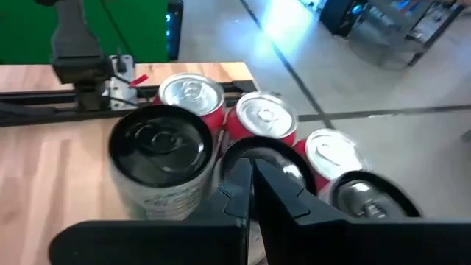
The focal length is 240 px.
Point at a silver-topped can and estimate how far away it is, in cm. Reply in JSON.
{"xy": [327, 149], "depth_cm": 20.0}
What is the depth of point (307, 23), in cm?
315.5
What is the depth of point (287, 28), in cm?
292.9
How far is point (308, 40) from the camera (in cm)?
285.0
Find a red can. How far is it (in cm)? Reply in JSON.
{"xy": [188, 91], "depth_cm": 20.5}
